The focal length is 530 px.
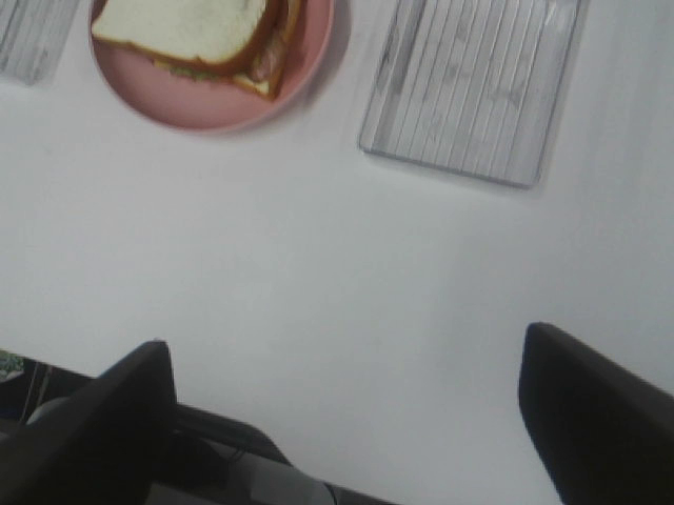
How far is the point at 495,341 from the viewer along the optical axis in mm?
403

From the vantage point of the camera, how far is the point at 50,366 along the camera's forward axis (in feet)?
1.444

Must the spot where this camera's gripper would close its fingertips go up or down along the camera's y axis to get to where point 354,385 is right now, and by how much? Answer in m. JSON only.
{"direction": "down", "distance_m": 0.086}

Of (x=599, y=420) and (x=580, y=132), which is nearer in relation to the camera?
(x=599, y=420)

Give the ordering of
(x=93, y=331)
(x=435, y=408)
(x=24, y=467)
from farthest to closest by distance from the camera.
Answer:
(x=93, y=331) > (x=435, y=408) > (x=24, y=467)

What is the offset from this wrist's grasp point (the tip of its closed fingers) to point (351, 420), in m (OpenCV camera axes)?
(0.010, 0.112, 0.284)

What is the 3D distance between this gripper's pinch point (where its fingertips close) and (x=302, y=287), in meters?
0.304

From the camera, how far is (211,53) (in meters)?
0.400

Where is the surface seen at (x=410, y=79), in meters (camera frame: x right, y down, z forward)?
(0.061, -0.129, 0.440)

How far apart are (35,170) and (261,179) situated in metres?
0.199

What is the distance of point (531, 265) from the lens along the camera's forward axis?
410 mm

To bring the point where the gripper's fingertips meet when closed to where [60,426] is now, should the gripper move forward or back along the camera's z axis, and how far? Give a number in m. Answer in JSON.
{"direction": "back", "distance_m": 0.038}

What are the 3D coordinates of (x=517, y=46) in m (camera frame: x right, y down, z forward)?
(0.148, -0.154, 0.436)

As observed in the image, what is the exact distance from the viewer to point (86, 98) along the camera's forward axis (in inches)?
18.33

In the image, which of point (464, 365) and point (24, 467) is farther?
point (464, 365)

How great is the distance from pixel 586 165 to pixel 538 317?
12.5cm

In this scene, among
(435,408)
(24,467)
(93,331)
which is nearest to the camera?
(24,467)

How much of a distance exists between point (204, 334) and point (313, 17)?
278 millimetres

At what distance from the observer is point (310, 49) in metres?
0.439

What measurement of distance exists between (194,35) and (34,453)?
1.252 feet

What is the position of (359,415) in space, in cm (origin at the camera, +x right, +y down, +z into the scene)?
(1.7, 13.9, 40.4)

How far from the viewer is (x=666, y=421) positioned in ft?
0.261

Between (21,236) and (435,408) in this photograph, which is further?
(21,236)

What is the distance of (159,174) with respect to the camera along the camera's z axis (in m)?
0.448

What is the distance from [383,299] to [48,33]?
0.381 metres

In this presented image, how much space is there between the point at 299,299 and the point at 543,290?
0.622ft

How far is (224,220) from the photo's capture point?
0.437m
